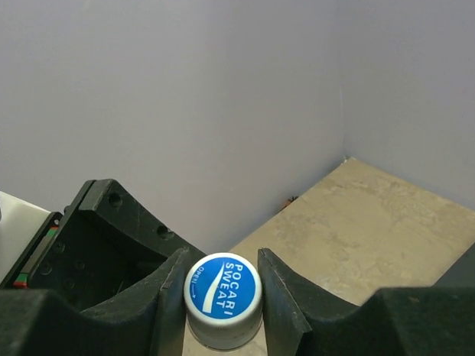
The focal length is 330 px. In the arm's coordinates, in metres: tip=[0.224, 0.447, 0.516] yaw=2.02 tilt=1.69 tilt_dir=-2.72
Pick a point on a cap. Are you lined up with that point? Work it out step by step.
Cap: at (222, 294)
Spot straight below the gripper: below the image
Offset right in the image ≈ 0.002 m
Offset up in the image ≈ -0.024 m (measured parallel to the ground, though from here the point appears above the landing spot)
Image right, in the arm's axes = (cos(yaw), sin(yaw)) = (cos(2.02), sin(2.02)) = (-0.434, 0.901)
Image up, in the arm's axes = (-sin(yaw), cos(yaw)) = (-0.901, -0.434)
Move = offset right × image right + offset up × image up = 0.002 × (-0.434, 0.901) + (-0.024) × (-0.901, -0.434) = (0.021, 0.012) m
Target = tip + move = (0.224, 0.447) + (0.021, 0.012) = (0.245, 0.459) m
Distance to move = √(0.021² + 0.012²) = 0.024 m
Lined up (within 0.02 m)? 0.024 ≥ 0.02, so no
